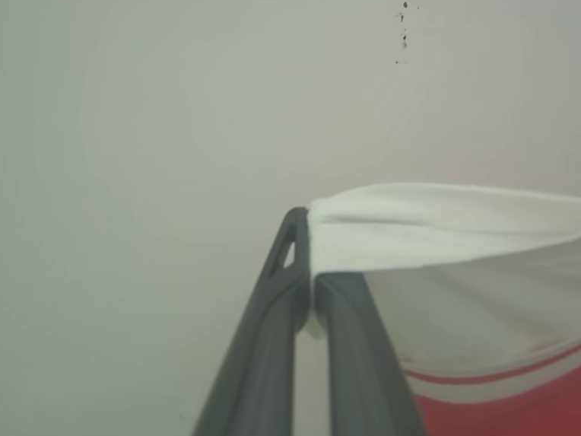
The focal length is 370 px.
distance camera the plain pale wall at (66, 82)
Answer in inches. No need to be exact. 14 in
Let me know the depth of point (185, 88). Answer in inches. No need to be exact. 14 in
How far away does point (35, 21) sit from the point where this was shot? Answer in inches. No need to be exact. 13 in
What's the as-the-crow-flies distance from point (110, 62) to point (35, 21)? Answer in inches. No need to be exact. 3 in
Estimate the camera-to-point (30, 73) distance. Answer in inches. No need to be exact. 14 in
